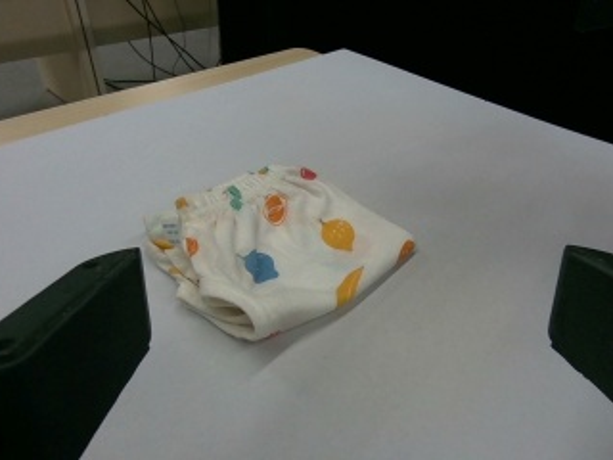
Judging by eye, the spot at (22, 129) is 45.5cm from the camera.
The distance between the camera and the spot at (127, 206) comes out to 33.8cm.
Of the spot at (267, 215) and the spot at (347, 123), nearest the camera position is the spot at (267, 215).
From the viewpoint of this photo, the spot at (60, 29) is 138.0cm away.
